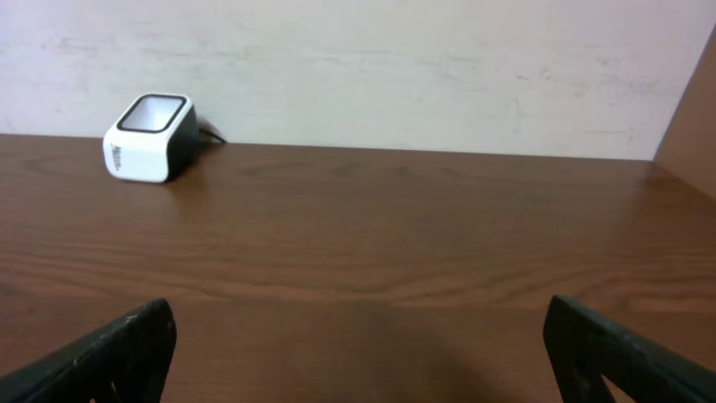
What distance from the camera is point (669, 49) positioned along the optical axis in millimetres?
509

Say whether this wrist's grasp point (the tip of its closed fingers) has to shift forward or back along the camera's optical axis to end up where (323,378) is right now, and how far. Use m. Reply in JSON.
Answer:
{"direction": "forward", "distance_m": 0.153}

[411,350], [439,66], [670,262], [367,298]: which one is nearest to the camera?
[411,350]

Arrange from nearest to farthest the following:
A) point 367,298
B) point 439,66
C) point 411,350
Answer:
point 411,350 → point 367,298 → point 439,66

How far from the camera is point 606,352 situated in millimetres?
73

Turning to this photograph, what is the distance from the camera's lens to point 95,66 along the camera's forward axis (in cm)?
53.6

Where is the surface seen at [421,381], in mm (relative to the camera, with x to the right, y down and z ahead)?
(46, 125, 248)

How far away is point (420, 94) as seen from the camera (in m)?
0.547

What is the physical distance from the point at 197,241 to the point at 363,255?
0.171 m

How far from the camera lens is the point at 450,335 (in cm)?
28.2

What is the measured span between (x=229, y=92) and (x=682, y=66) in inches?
26.18

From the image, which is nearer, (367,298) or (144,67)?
(367,298)

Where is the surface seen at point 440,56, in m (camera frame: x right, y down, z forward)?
(0.123, -0.206, 0.520)

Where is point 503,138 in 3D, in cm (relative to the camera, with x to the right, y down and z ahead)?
(23.9, -9.9, 58.0)

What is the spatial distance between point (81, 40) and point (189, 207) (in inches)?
12.79

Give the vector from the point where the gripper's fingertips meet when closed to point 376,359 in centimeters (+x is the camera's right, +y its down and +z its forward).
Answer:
(1.6, 8.1, 16.7)

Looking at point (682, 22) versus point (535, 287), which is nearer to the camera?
point (535, 287)

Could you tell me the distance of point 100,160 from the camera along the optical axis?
0.521m

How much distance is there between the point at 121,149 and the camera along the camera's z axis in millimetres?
449

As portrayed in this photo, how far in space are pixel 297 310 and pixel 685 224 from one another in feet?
1.529

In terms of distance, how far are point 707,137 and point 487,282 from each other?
442 mm

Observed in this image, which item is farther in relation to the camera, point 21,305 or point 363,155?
point 363,155

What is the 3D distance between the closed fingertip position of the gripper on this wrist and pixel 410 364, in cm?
18.8

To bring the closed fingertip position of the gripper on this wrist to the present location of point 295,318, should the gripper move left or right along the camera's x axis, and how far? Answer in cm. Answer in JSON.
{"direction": "left", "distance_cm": 4.7}

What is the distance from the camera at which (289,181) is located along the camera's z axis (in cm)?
48.5

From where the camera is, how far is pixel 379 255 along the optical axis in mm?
363

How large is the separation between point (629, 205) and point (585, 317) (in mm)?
489
